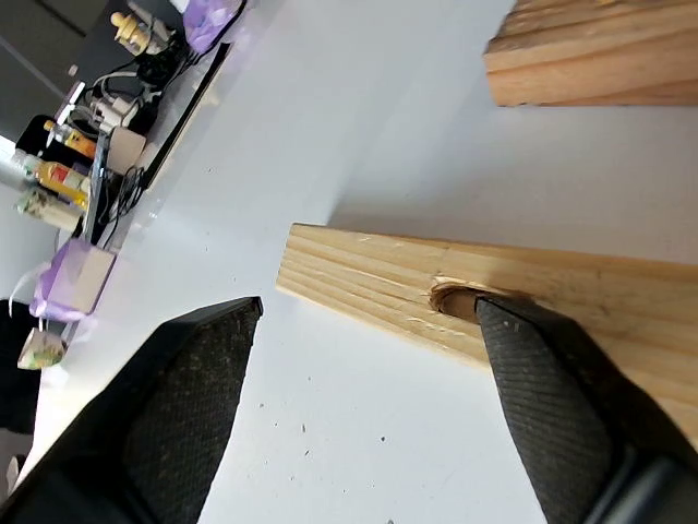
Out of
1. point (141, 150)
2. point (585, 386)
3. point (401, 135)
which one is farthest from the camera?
point (141, 150)

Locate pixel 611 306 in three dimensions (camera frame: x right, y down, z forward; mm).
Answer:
(64, 6, 83)

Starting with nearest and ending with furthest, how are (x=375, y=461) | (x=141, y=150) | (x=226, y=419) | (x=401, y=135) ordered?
(x=226, y=419), (x=375, y=461), (x=401, y=135), (x=141, y=150)

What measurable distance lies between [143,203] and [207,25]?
0.36 m

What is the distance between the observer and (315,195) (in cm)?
20.9

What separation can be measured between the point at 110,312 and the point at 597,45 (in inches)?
18.96

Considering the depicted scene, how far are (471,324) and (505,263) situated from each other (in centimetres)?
2.2

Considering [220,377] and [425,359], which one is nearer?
[220,377]

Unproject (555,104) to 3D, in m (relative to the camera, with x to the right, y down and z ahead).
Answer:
(0.078, -0.070, 0.130)

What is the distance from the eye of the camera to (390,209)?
0.530 feet

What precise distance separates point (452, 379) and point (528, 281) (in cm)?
4.0

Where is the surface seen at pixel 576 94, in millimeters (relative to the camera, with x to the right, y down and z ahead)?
(81, -69, 122)

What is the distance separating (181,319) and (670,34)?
15.2cm

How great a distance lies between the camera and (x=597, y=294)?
8.5 centimetres

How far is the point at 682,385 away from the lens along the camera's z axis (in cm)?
7.2

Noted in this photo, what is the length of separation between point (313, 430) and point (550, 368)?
0.352 feet

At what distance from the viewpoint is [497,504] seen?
0.09 m

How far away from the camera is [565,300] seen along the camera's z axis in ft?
0.29

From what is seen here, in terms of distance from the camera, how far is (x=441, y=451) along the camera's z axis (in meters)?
0.11

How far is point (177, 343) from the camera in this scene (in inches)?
2.53

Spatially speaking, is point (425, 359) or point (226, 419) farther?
point (425, 359)

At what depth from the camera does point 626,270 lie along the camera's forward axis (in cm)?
8.3

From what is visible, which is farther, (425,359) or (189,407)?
(425,359)
